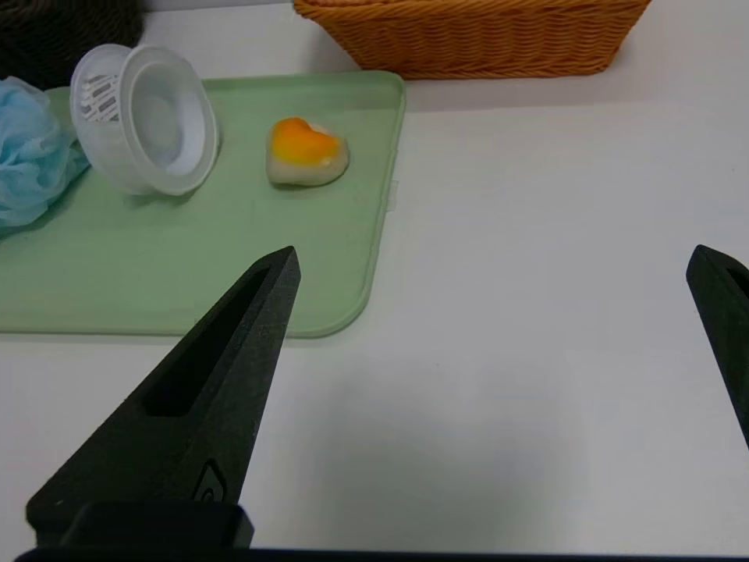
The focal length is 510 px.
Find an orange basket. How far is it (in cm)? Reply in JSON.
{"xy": [414, 37], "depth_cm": 40.8}
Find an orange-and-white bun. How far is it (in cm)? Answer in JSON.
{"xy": [307, 151], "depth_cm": 36.1}
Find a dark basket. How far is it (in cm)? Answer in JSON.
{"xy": [12, 37], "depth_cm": 43.6}
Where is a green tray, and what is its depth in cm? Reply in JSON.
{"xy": [126, 262], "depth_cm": 36.7}
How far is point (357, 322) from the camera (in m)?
0.319
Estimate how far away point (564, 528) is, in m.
0.241
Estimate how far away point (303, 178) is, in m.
0.371
